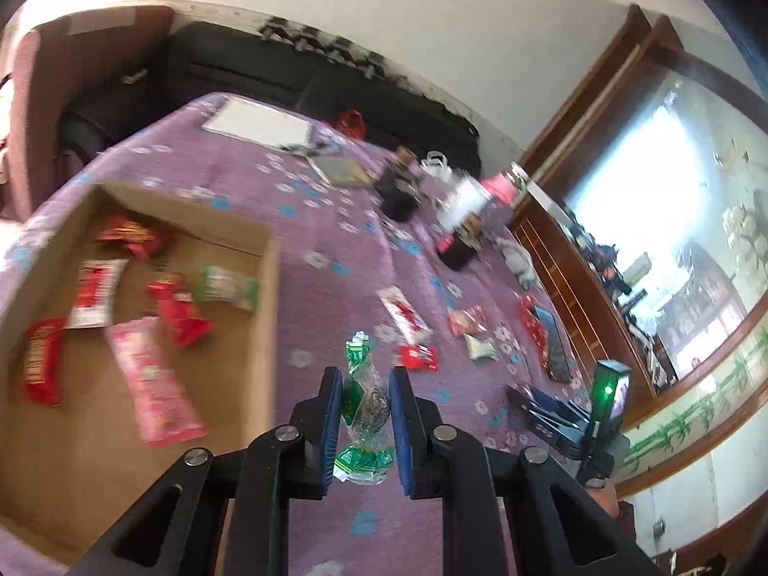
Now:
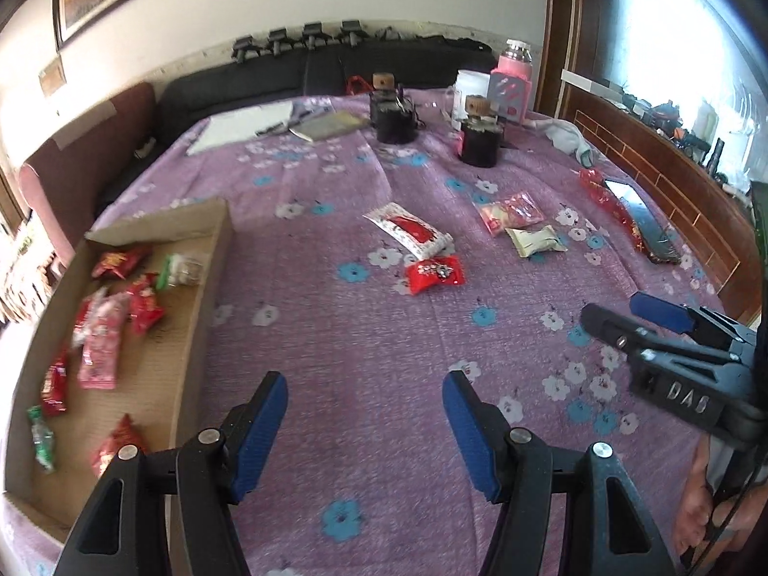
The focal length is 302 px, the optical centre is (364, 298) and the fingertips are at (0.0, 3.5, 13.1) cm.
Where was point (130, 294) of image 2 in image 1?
[160, 291]
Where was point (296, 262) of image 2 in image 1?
[322, 316]
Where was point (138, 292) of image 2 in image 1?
[171, 292]
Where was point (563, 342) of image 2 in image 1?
[486, 423]
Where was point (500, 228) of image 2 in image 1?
[460, 332]
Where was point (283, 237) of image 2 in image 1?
[310, 286]
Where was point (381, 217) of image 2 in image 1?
[388, 298]
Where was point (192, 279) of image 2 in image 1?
[234, 301]
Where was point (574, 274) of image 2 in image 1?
[498, 378]
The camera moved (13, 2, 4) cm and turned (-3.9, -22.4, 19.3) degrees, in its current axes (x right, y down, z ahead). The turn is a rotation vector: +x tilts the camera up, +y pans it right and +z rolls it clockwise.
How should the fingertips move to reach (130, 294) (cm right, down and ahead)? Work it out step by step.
In image 1: (160, 291)
Lens distortion: too large to triangulate
Estimated depth ≈ 21.0 cm
Right of the camera ≈ -20.9 cm
Down from the camera ≈ -0.4 cm
Offset = (right, down, depth) - fingertips = (-20.9, -0.4, 21.0) - (0.0, 3.5, 13.1) = (-20.9, -3.9, 7.9) cm
Would the fingertips close on that exact spot? no
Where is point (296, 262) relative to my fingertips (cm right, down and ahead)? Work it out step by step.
In image 1: (322, 316)
Lens distortion: small
With the camera's turn undone = (322, 316) rotated by (3.9, 22.4, -19.3) degrees = (445, 289)
Disparity in x = 445 - 296 = 149 px
Pixels from centre = 445 - 364 = 81 px
Depth = (focal length * move right - pixels from centre * move ahead) / disparity = (302 * 13 - 81 * 4) / 149 = (3926 - 324) / 149 = 3602 / 149 = 24.2 cm
Right of the camera ≈ -5.6 cm
Down from the camera ≈ -3.0 cm
Offset = (right, down, depth) - fingertips = (-5.6, -3.0, 24.2) - (0.0, 3.5, 13.1) = (-5.6, -6.5, 11.1) cm
Would the fingertips close on that exact spot? no
